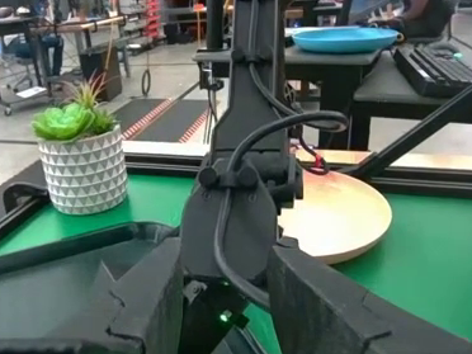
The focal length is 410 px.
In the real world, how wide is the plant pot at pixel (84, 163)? Around 5.1 in.
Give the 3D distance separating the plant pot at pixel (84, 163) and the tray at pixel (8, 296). Around 8.9 in.
